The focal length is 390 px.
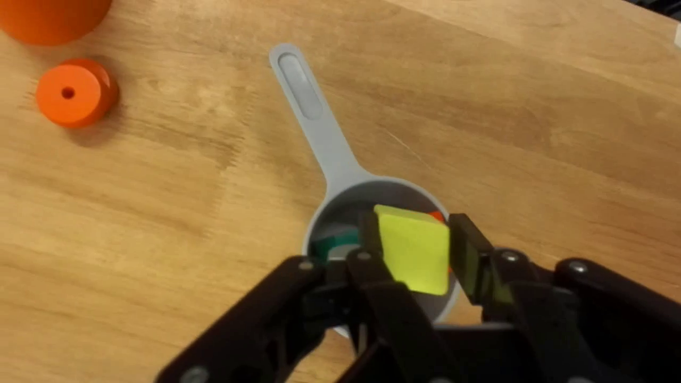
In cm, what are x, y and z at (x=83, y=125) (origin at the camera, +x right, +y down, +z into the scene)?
(-15.3, -4.0, 23.0)

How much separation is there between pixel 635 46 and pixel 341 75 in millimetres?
244

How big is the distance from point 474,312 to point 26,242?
0.285 m

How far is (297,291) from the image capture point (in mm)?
106

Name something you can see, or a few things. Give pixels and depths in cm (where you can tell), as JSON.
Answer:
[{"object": "green block", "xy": [346, 238]}, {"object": "yellow block", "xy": [415, 255], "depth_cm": 17.7}]

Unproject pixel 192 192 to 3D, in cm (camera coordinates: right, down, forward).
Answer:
(-9.5, -0.1, 24.9)

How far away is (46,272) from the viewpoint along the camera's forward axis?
0.758ft

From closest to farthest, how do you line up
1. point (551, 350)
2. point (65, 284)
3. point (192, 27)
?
point (551, 350)
point (65, 284)
point (192, 27)

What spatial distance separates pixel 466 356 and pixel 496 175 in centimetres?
22.0

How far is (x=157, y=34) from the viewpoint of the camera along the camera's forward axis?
25.9 cm

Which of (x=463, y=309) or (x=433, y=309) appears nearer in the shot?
(x=433, y=309)

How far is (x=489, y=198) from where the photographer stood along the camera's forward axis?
28.0 centimetres

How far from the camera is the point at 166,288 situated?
23.9 centimetres

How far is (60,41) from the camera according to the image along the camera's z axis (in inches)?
9.69

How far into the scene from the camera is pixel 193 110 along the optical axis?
25.6 centimetres

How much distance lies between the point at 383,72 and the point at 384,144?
0.176 ft

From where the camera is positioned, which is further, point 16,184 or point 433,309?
point 16,184

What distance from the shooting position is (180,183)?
0.817ft
